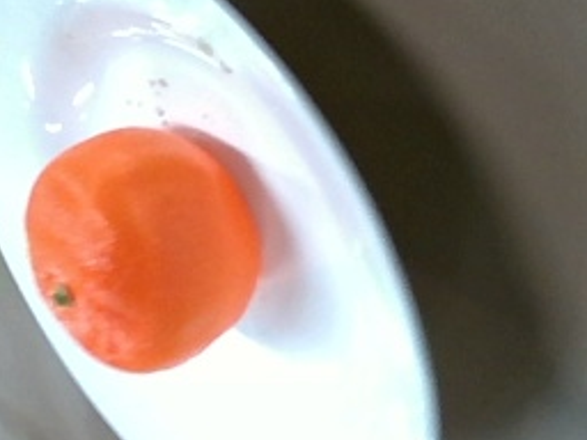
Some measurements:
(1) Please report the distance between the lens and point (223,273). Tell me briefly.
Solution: Close to 248 mm.
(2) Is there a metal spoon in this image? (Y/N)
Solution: N
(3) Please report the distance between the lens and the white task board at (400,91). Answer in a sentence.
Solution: I don't see the white task board anywhere in the frame.
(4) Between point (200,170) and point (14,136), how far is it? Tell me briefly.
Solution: ~107 mm
